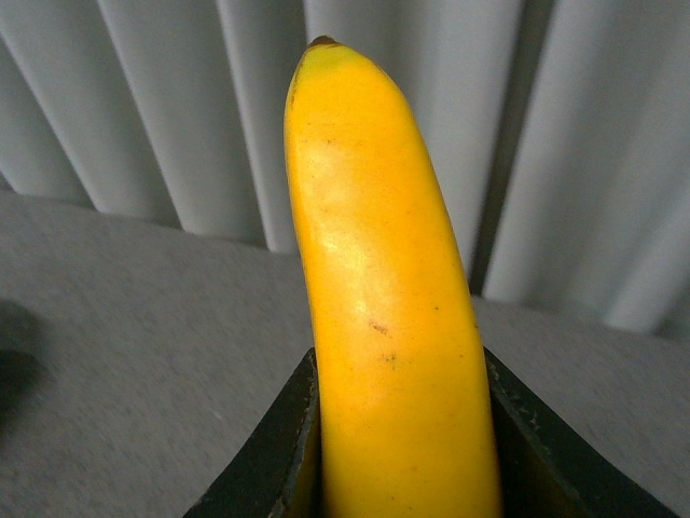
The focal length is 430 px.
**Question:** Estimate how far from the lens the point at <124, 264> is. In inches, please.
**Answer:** Somewhere near 19.8 in.

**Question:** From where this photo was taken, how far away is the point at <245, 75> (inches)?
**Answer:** It's about 13.9 in away.

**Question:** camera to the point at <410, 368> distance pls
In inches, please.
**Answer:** The camera is 2.9 in from the point at <410, 368>.

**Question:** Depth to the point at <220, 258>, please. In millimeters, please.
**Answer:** Roughly 505 mm.

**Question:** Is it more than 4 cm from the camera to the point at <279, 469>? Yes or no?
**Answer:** yes

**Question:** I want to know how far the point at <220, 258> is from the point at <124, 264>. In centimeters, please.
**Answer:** That's roughly 11.4 cm.

